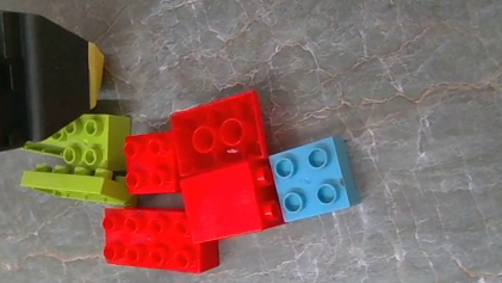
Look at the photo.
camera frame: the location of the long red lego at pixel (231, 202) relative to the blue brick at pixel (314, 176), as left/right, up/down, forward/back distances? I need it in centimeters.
left 3.7 cm; down 1.2 cm; forward 0.5 cm
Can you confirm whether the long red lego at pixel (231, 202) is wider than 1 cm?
yes
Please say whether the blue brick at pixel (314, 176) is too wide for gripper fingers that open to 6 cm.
no
